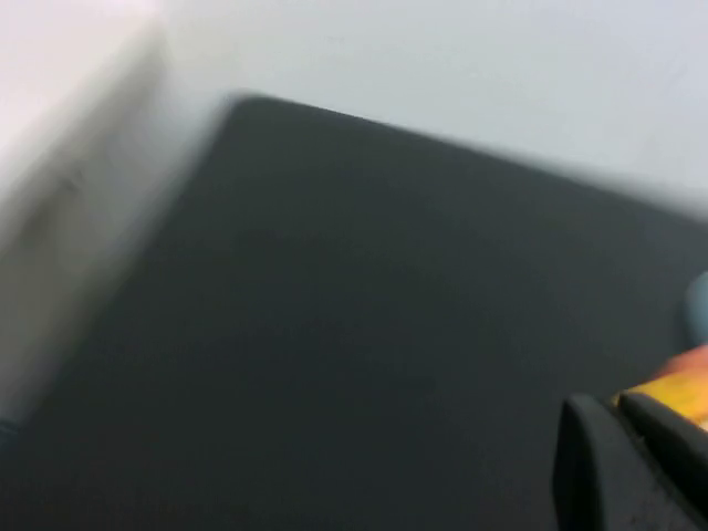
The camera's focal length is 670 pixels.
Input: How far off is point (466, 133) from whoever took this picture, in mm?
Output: 647
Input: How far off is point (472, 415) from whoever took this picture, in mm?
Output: 408
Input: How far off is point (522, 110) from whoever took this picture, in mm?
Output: 641
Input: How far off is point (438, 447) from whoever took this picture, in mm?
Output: 383
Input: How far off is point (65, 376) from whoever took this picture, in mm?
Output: 359
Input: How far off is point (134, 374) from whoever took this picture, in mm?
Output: 368
